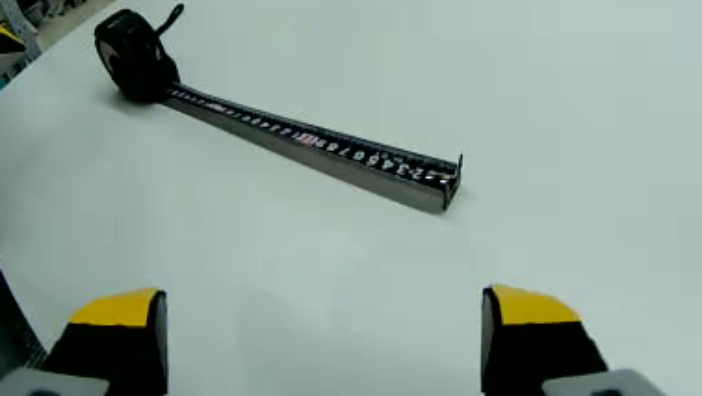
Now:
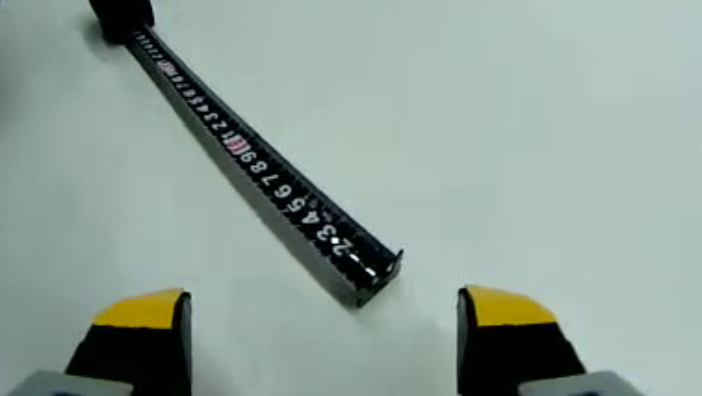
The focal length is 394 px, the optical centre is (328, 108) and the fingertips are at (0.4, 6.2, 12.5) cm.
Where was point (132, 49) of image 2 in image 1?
[169, 103]
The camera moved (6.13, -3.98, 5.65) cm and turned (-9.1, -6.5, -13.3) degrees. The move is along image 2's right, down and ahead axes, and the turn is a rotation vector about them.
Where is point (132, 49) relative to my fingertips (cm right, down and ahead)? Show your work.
Match in image 1: (169, 103)
Lens distortion: too large to triangulate
Depth ≈ 28.4 cm
Right of the camera ≈ -15.6 cm
Down from the camera ≈ -4.7 cm
From the fingertips = (right, down, depth) − fingertips = (-15.6, -4.7, 28.4) − (0.4, 6.2, 12.5) = (-16.0, -10.9, 15.9) cm
Is that point where the fingertips would close? no
